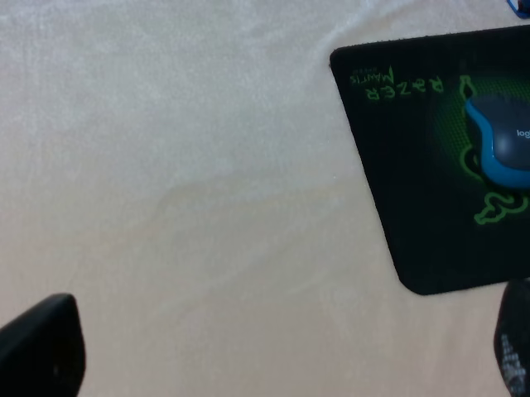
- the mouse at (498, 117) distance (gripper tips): 34cm
